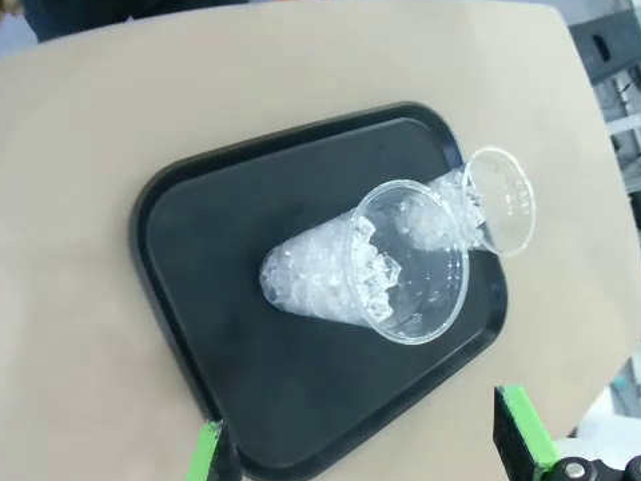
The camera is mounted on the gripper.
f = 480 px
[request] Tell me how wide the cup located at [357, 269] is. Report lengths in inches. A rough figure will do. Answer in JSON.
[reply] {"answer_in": 4}
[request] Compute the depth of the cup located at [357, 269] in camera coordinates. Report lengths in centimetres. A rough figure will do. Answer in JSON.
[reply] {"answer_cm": 25}
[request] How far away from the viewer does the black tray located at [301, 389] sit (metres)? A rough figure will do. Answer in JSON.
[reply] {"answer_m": 0.39}
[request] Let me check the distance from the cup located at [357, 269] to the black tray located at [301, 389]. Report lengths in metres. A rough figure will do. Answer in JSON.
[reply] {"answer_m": 0.18}
